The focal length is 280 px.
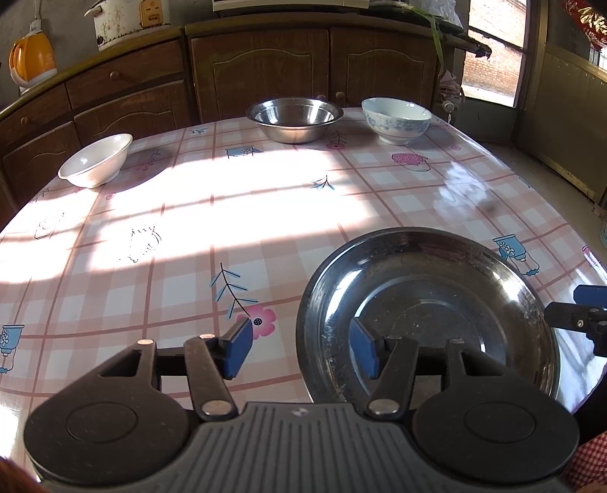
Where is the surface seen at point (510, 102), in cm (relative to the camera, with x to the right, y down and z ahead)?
(167.4, -125.3, 153.6)

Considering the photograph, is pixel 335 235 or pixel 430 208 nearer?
pixel 335 235

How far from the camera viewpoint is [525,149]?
5.403 ft

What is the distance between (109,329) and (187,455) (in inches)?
9.20

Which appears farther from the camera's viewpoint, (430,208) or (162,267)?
(430,208)

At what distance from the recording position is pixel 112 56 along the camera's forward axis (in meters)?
0.48

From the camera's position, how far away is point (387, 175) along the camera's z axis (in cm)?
38.3

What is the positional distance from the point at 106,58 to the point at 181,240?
0.69 metres

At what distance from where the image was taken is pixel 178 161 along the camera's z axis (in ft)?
1.40

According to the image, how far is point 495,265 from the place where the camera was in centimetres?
19.3

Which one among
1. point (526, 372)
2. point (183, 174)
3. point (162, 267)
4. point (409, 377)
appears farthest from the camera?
point (183, 174)

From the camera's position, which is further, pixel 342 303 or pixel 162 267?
pixel 162 267

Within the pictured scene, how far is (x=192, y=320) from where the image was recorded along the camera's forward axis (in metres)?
0.22

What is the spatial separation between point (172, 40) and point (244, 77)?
237 mm

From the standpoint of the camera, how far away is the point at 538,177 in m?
1.39

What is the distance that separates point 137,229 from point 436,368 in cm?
34.4

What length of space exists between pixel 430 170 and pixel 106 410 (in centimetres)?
46.7

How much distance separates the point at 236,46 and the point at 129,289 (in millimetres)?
679

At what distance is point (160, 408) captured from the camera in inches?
2.19

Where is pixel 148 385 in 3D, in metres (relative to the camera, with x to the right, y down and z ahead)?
(-0.042, 0.035, 0.064)

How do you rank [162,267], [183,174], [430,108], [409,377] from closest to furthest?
[409,377] < [162,267] < [183,174] < [430,108]

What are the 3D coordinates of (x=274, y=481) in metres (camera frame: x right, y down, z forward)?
(-0.005, 0.040, 0.039)

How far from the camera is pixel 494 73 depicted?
4.450ft
